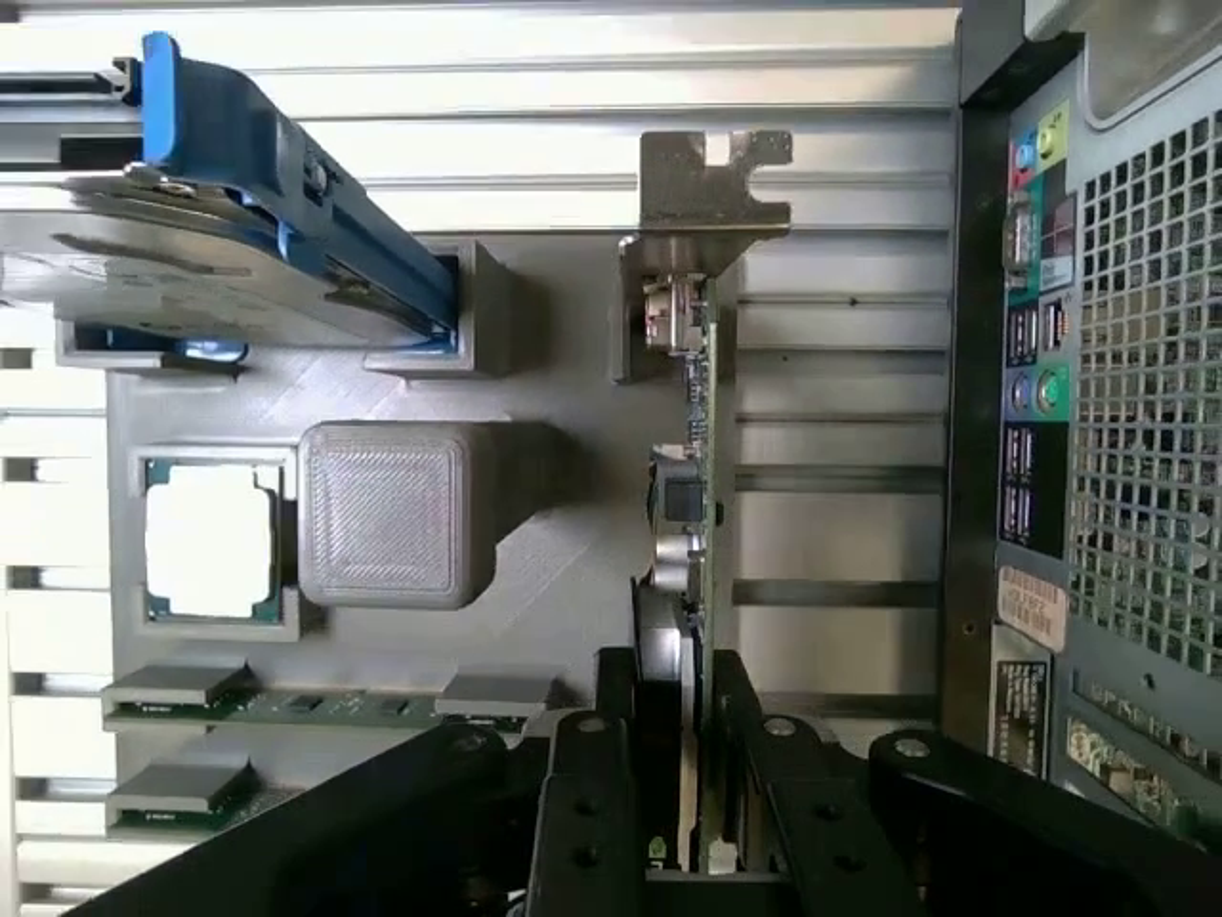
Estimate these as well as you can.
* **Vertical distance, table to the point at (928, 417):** 0.0 cm
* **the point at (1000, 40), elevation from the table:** 4.5 cm
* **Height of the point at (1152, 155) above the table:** 8.7 cm
